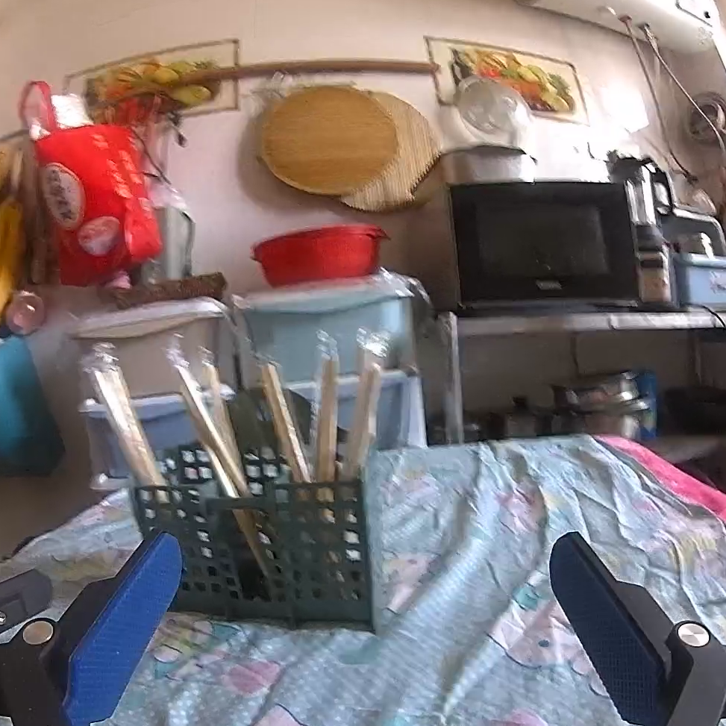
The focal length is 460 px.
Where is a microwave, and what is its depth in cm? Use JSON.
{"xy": [512, 244], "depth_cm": 82.7}
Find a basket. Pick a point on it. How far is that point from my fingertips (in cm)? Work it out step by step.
Where the fingertips would meet: pixel (369, 536), depth: about 12.9 cm
Basket: pixel (330, 251), depth: about 85.1 cm
Forward = object depth - fingertip depth = 85.1 - 12.9 = 72.2 cm
Right of the fingertips: about -6.9 cm
Down from the fingertips: about -34.5 cm
Total distance = sqrt(forward^2 + right^2 + down^2) = sqrt(72.2^2 + (-6.9)^2 + (-34.5)^2) = 80.3 cm
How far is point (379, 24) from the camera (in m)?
1.08
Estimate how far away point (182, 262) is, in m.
1.08
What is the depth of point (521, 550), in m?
0.36
